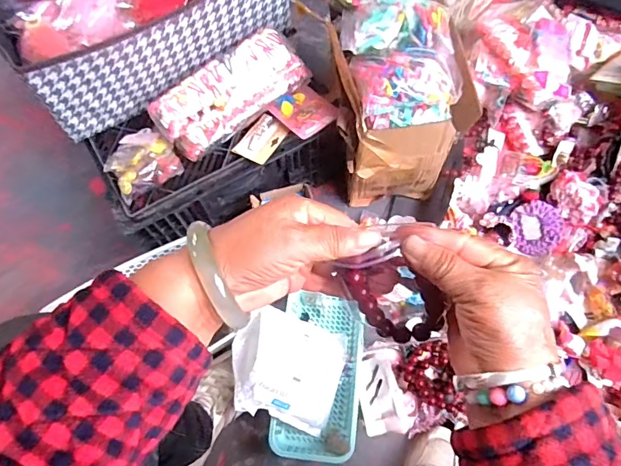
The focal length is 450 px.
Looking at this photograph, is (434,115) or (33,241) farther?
(33,241)

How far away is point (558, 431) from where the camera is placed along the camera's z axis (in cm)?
22.8

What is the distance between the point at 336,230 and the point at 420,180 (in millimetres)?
535

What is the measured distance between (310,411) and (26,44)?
25.85 inches

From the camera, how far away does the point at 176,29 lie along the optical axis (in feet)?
2.00

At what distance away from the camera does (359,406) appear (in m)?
0.70

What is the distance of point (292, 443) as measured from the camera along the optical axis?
718 millimetres

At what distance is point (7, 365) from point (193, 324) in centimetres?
10.2

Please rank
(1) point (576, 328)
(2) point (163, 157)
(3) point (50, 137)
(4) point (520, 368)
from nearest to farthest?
(4) point (520, 368) → (2) point (163, 157) → (1) point (576, 328) → (3) point (50, 137)

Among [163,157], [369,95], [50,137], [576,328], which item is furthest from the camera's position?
[50,137]

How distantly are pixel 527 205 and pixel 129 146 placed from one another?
2.295ft

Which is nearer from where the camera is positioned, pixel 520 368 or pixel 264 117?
pixel 520 368

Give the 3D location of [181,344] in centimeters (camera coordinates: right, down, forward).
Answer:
(-7.7, 6.6, 26.9)

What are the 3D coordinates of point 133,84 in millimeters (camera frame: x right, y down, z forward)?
(-256, -216, 665)

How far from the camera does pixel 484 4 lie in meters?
1.05

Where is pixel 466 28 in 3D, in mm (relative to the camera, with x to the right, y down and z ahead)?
(340, -446, 983)

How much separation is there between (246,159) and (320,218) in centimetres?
43.3

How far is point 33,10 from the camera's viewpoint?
0.64 meters

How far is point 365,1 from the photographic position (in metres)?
0.64

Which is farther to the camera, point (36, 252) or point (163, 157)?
point (36, 252)

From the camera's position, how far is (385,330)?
34.1cm

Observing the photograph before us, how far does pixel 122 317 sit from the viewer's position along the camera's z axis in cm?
25.7

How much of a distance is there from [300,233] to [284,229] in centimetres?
1.1
